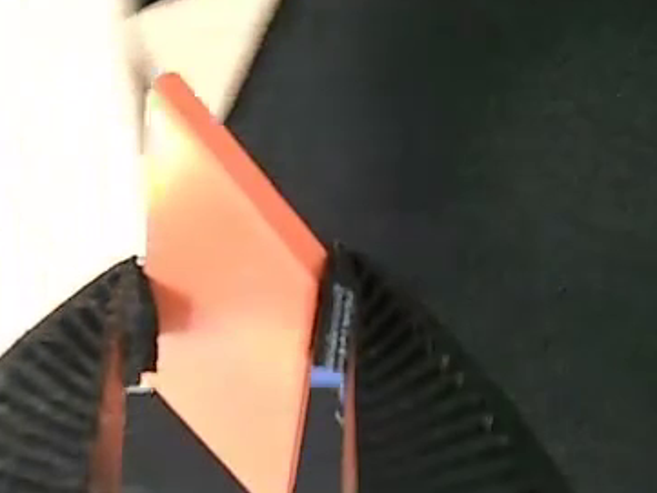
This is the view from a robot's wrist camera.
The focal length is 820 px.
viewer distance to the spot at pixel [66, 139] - 17.5 centimeters
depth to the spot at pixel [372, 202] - 18.7 centimeters
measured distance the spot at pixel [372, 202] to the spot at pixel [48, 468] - 11.2 centimeters
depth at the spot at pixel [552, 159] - 18.2 centimeters
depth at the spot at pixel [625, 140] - 18.0 centimeters
